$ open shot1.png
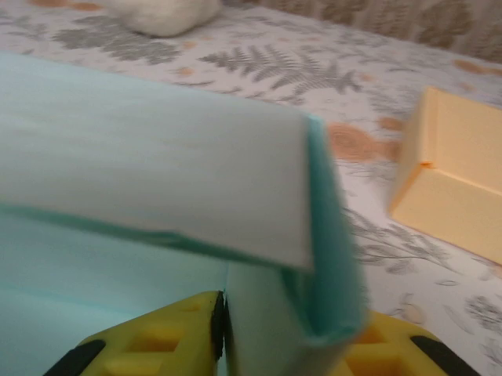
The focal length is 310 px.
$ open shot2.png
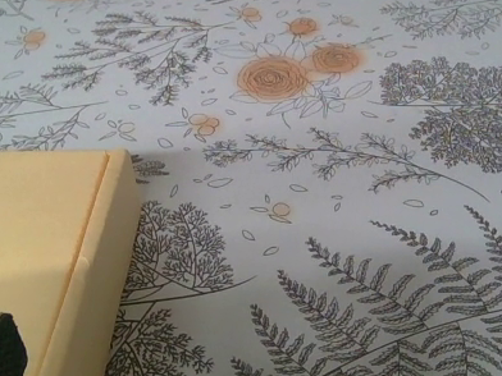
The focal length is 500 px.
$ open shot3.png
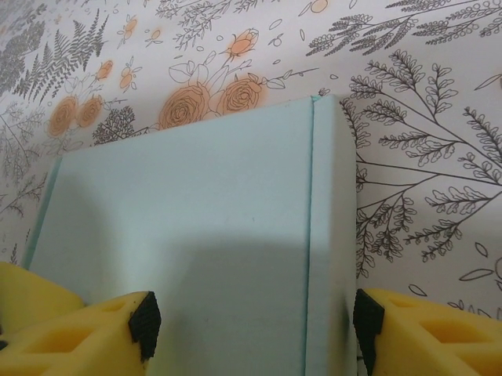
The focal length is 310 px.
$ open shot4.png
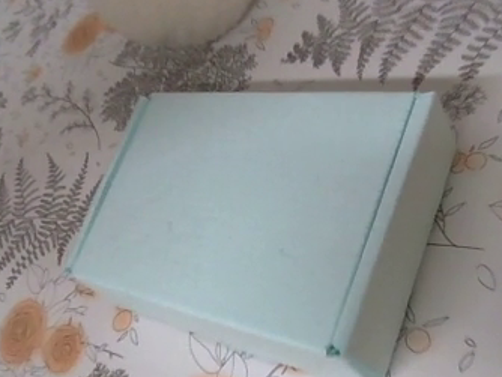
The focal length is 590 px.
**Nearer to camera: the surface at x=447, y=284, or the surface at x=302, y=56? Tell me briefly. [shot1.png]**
Should be the surface at x=447, y=284.

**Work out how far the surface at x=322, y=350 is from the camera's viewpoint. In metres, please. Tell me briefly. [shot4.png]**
0.189 m.

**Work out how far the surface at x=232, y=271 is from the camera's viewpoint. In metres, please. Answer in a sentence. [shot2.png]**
The surface at x=232, y=271 sits about 0.203 m away.

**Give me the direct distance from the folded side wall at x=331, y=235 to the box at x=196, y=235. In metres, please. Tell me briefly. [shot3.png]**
Somewhere around 0.047 m.

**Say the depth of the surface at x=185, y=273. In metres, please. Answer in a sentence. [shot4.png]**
The camera is 0.235 m from the surface at x=185, y=273.

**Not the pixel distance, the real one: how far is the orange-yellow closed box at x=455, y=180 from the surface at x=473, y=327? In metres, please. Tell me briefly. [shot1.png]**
Estimated: 0.069 m.

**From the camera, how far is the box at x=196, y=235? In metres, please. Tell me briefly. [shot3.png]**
0.110 m, roughly.

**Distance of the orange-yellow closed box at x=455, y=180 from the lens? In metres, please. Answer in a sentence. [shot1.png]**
It's 0.149 m away.

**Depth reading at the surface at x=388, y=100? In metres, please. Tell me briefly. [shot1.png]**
Looks like 0.283 m.

